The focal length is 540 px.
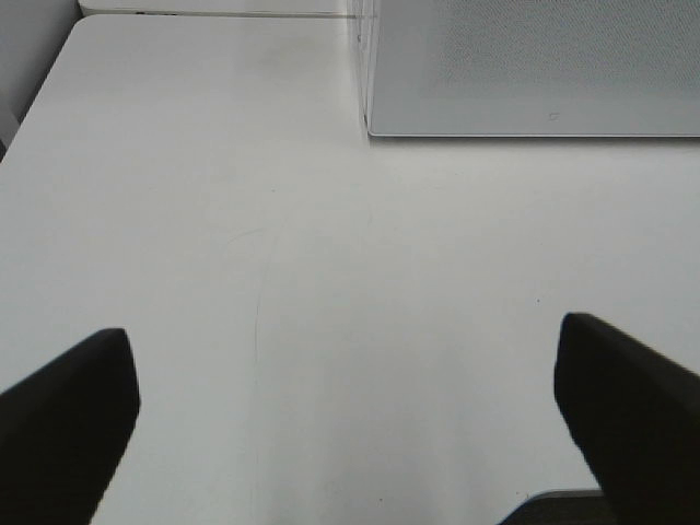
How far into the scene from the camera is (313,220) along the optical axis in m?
0.47

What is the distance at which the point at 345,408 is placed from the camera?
36.8 cm

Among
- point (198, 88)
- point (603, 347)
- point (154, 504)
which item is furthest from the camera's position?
point (198, 88)

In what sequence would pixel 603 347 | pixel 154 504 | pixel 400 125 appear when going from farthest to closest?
pixel 400 125, pixel 154 504, pixel 603 347

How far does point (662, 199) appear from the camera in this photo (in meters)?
0.50

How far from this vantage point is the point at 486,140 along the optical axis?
0.55 m

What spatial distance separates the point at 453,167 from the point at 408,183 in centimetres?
5.0

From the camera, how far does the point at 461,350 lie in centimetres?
39.9

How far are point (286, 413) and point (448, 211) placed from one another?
229mm

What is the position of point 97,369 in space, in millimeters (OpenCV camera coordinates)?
(-48, 25, 104)

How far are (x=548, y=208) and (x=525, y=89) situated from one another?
0.359 feet

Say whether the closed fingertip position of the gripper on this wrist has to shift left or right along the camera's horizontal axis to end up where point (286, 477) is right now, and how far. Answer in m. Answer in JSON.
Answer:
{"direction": "left", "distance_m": 0.039}

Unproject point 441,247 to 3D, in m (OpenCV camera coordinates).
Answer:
(0.079, 0.008, 0.459)

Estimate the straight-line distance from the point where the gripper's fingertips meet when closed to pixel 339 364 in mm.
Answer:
274

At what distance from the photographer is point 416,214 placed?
19.00 inches

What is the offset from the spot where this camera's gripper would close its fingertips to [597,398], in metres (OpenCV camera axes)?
(0.048, -0.001, -0.015)

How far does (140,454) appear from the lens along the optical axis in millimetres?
345

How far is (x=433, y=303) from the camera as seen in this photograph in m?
0.42

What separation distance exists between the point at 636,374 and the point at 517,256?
14.70 inches

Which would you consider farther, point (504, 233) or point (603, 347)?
point (504, 233)

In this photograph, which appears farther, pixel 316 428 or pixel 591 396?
pixel 316 428

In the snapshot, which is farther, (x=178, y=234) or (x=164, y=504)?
(x=178, y=234)

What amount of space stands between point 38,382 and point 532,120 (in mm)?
501

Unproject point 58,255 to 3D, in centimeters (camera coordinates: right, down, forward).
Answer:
(-23.6, 1.4, 44.3)

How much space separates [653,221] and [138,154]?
0.48 meters

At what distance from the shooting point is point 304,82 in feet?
1.98

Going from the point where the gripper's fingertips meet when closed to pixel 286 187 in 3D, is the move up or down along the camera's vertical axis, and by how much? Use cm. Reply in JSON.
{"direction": "up", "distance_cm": 7.9}
